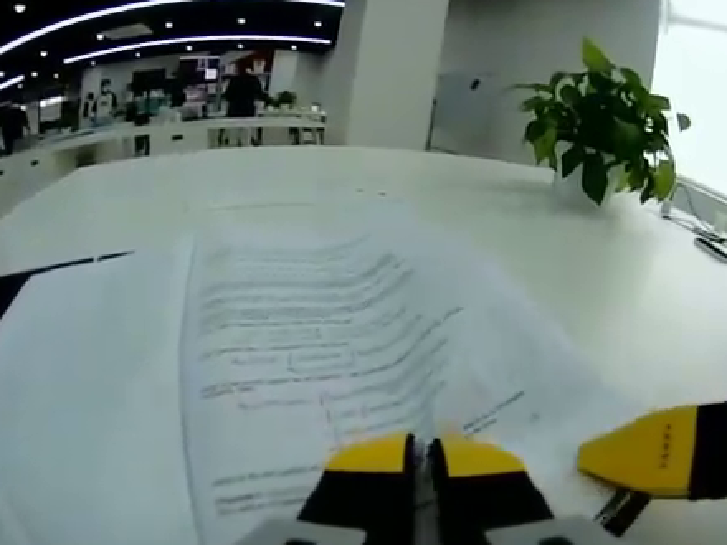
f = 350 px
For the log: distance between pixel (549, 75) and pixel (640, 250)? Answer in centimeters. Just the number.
261.8
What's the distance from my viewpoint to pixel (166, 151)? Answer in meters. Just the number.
1.845
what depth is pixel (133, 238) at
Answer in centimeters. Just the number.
29.3
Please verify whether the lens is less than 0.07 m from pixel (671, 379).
no
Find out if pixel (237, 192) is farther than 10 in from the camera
yes
